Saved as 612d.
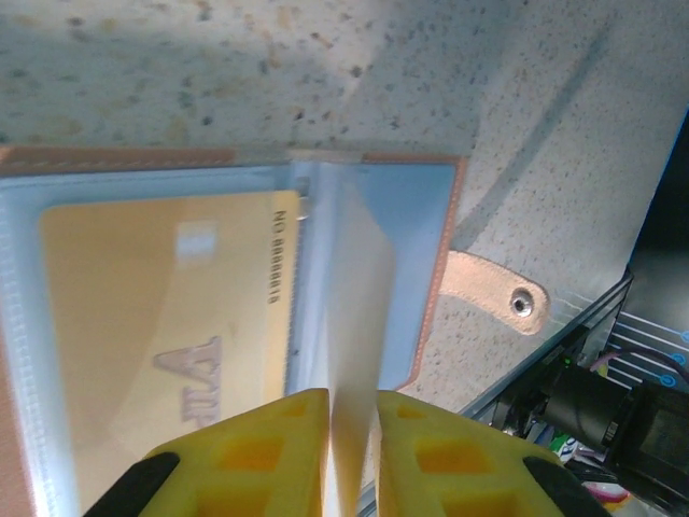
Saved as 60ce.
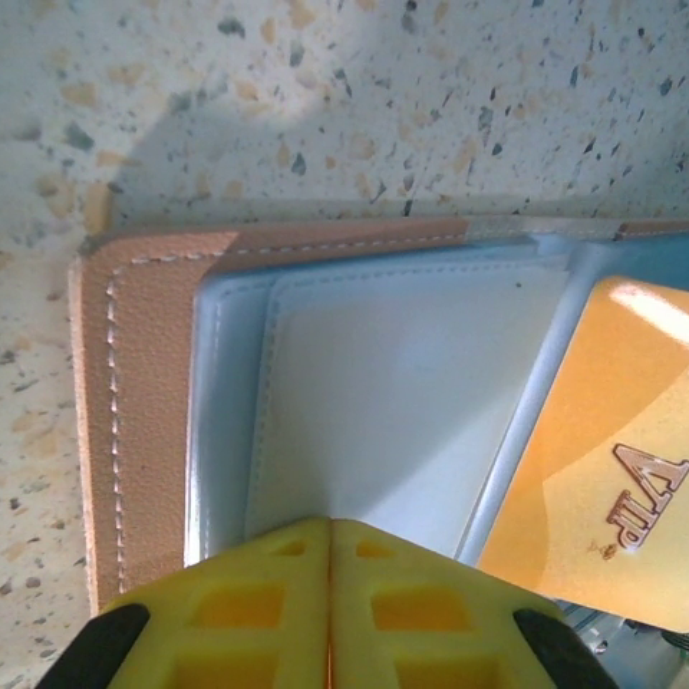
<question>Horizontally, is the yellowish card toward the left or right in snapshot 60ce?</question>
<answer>right</answer>
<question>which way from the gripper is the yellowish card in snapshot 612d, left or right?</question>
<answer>left</answer>
